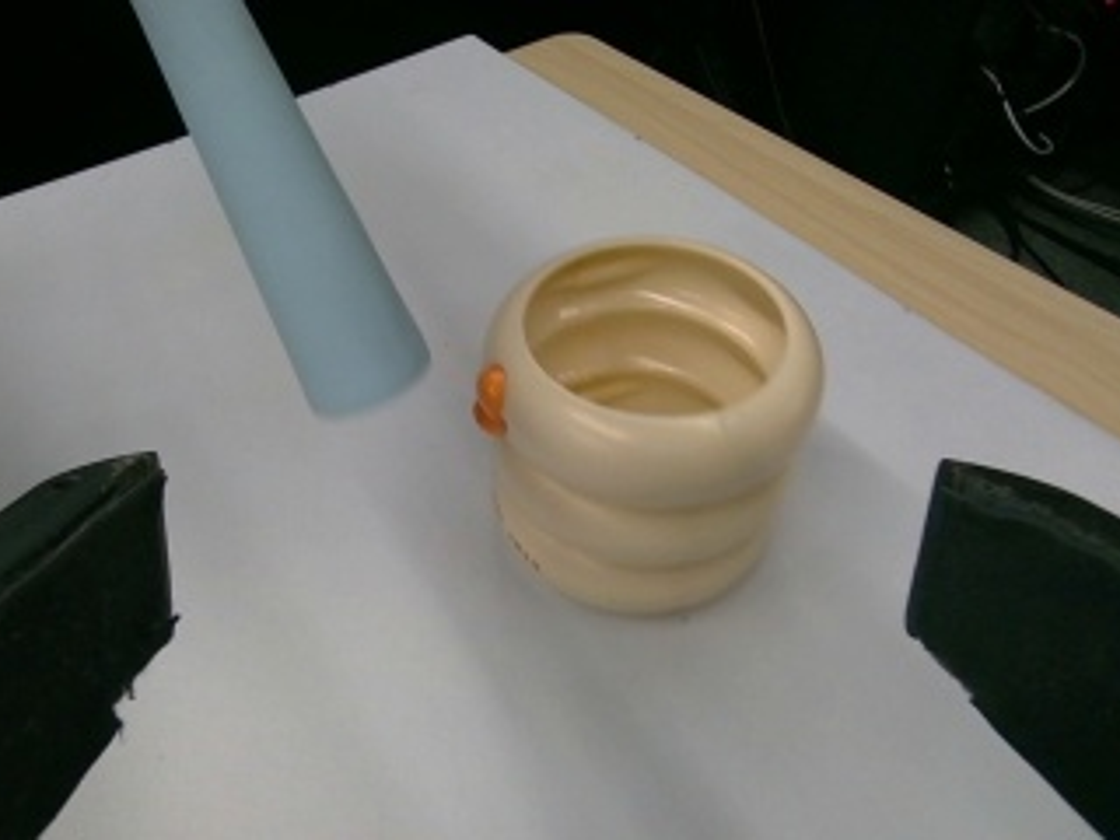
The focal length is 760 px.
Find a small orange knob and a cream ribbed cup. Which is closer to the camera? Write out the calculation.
Small orange knob: pixel (491, 379), depth ≈ 22.5 cm
Cream ribbed cup: pixel (649, 383), depth ≈ 27.9 cm
Depths: 22.5 < 27.9
Answer: small orange knob
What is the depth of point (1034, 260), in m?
1.35
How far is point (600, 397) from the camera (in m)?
0.28
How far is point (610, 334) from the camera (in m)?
0.27
